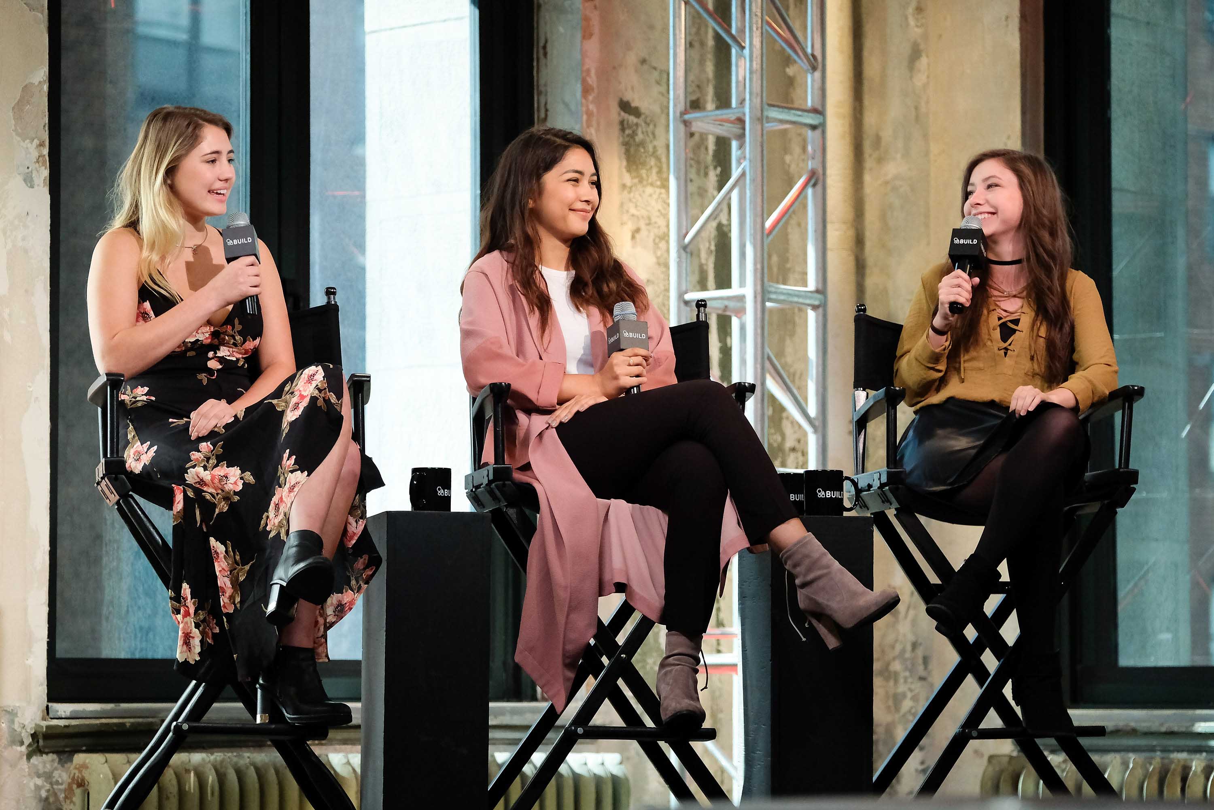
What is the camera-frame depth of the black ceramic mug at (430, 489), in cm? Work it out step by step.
Opposite edges: (430, 467), (430, 511)
Real span across the view ~ 8.2 cm
Apparent span = 511 - 467 = 44 px
Focal length ~ 2610 px
Distance from the camera = focal length * real span / apparent span = 2610 * 8.2 / 44 = 486.4 cm
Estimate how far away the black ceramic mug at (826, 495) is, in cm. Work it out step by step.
Opposite edges: (824, 469), (824, 515)
Real span across the view ~ 9.0 cm
Apparent span = 515 - 469 = 46 px
Distance from the camera = focal length * real span / apparent span = 2610 * 9.0 / 46 = 510.7 cm
